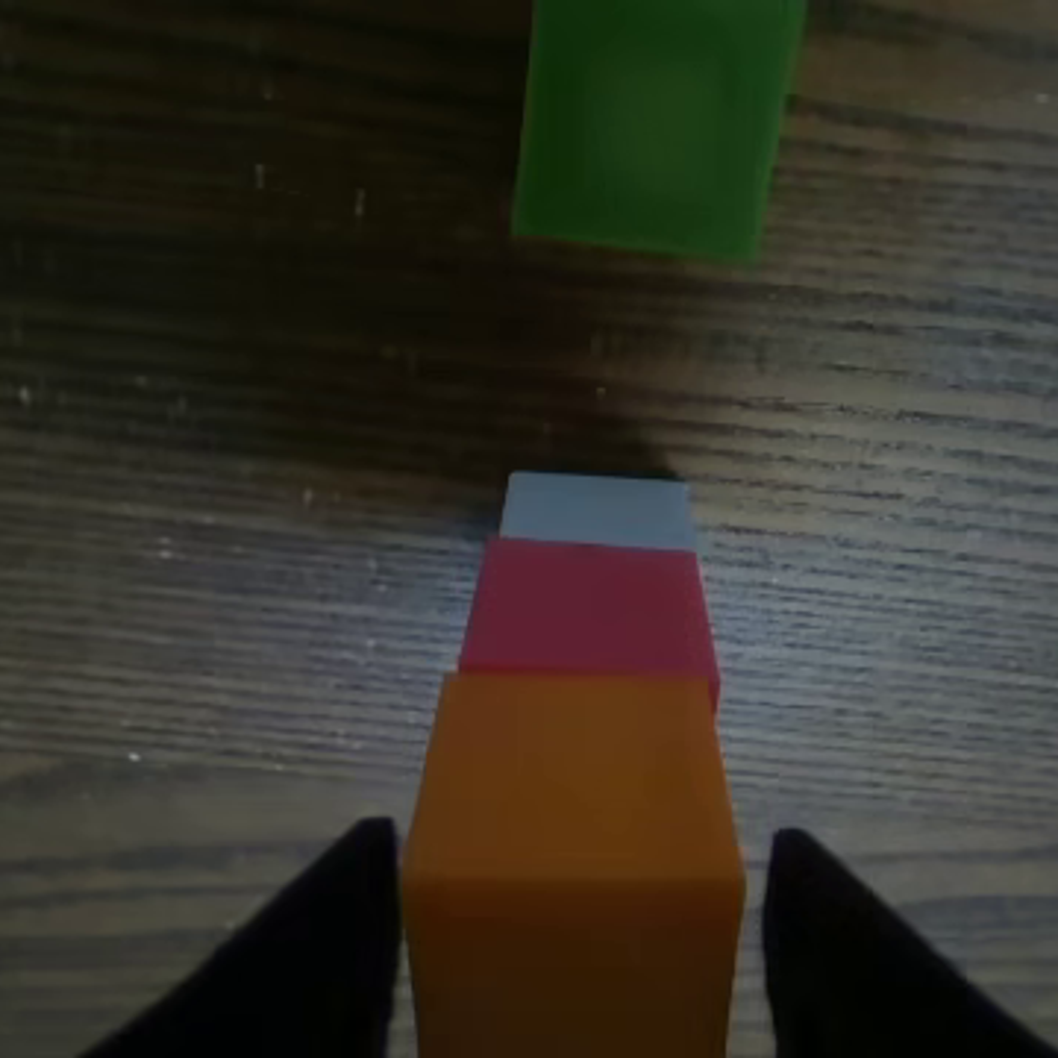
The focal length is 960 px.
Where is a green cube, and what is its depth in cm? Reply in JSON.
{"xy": [653, 119], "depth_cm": 9.5}
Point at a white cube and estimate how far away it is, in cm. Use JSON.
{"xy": [598, 512], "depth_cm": 12.9}
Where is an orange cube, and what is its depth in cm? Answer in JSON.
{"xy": [574, 912], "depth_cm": 7.5}
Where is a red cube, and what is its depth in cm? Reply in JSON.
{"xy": [592, 615], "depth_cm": 10.5}
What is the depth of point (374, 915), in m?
0.095
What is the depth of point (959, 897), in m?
0.174
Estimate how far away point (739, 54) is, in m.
0.092
